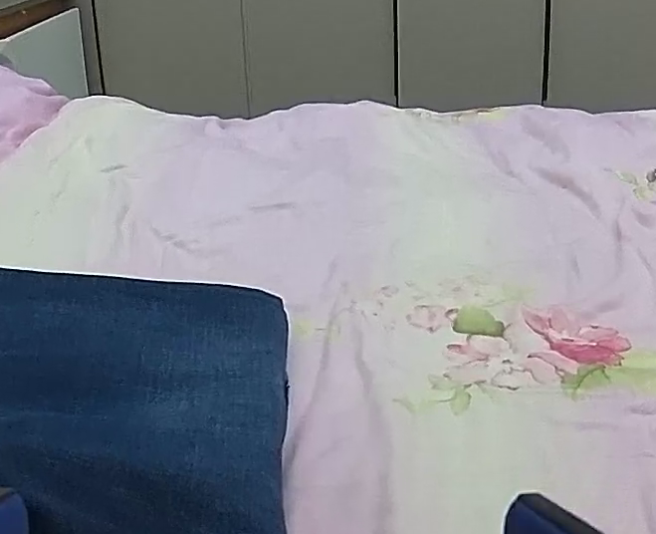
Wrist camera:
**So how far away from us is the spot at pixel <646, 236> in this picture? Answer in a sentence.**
The spot at pixel <646, 236> appears at a camera distance of 26.6 in.

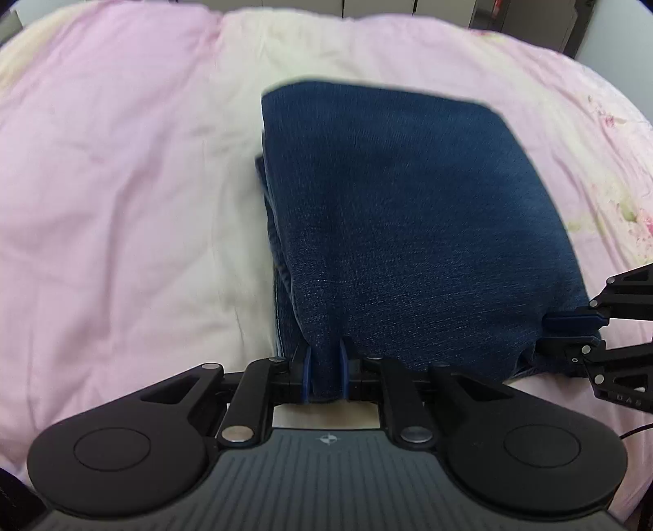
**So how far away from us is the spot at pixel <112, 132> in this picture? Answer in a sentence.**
The spot at pixel <112, 132> appears at a camera distance of 8.6 in.

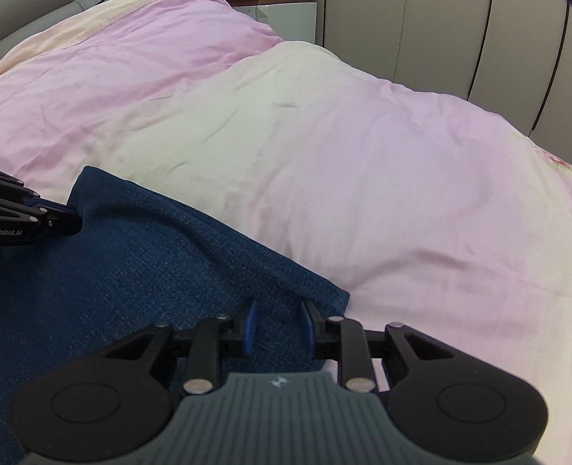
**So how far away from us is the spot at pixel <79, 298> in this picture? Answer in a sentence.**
The spot at pixel <79, 298> appears at a camera distance of 4.9 in.

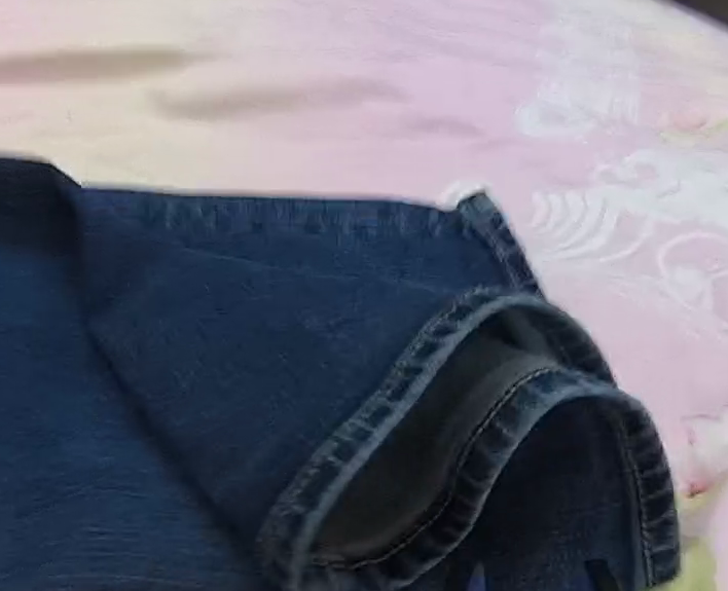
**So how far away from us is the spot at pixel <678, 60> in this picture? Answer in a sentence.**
The spot at pixel <678, 60> appears at a camera distance of 21.0 in.

